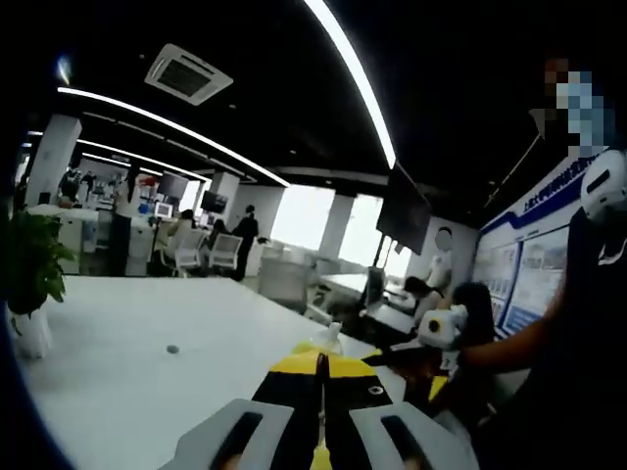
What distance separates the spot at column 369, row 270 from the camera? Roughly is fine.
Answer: about 1.06 m
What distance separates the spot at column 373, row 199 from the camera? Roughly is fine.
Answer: about 4.92 m
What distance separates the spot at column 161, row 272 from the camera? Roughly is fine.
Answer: about 2.24 m
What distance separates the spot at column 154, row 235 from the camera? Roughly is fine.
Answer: about 2.46 m
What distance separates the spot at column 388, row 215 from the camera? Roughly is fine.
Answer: about 0.91 m
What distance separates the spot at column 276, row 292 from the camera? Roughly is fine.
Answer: about 1.60 m
